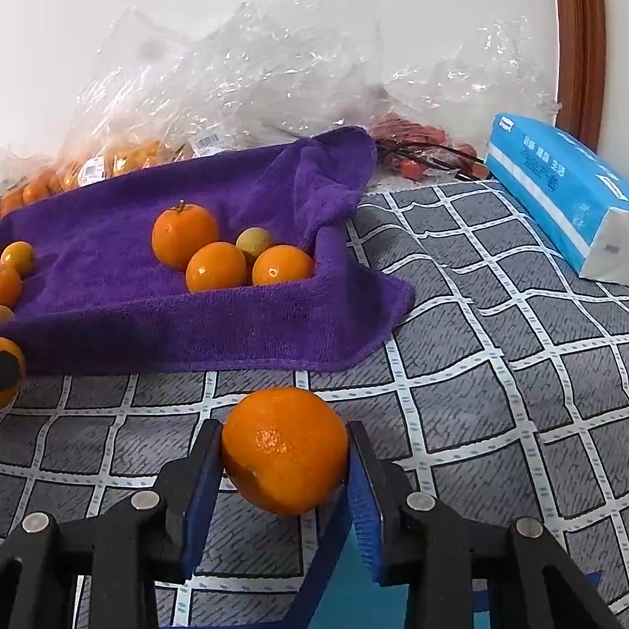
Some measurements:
- The large round orange at (284,442) width? Report lengths in m. Use a full sentence.
- The real width of the large round orange at (284,442) is roughly 0.036 m.
- How far away from the viewer does the blue tissue pack at (549,163) sit? Report lengths in m. Use a full sentence.
- The estimated depth of the blue tissue pack at (549,163) from the camera is 0.184 m.
